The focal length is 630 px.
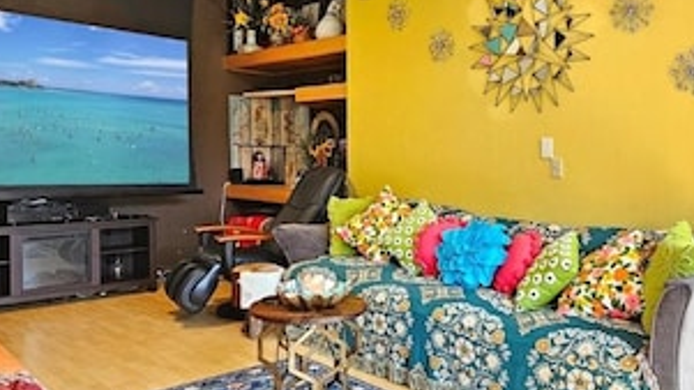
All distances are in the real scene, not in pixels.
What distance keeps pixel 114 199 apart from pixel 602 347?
4299mm

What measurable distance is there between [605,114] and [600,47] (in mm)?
353

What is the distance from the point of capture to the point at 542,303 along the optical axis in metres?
2.77

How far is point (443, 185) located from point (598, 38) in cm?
138

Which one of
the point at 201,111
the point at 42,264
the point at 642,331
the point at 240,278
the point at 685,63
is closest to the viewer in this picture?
the point at 642,331

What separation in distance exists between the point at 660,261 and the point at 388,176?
2.36 meters

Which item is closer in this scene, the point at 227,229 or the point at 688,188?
the point at 688,188

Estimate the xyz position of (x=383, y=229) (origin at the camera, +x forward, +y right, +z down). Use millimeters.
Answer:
(3777, 242, 207)

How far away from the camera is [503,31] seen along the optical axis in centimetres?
359

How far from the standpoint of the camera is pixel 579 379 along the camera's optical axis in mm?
2277

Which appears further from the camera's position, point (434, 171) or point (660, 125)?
point (434, 171)

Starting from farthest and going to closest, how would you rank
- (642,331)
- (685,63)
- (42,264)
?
(42,264) > (685,63) > (642,331)

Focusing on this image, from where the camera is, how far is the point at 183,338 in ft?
13.1

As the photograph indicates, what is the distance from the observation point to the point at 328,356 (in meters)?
3.52

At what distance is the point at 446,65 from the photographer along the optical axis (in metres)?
3.98

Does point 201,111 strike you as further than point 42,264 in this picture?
Yes

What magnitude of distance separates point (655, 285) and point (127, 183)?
417 cm

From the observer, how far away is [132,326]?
14.0 feet

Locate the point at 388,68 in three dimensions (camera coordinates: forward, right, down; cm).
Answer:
(439, 31, -89)

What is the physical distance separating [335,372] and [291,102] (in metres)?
3.66

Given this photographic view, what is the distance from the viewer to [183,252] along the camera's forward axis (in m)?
5.82

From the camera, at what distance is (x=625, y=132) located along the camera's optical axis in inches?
119

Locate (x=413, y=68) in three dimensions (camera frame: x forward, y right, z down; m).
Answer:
(4.20, 0.47, -0.86)
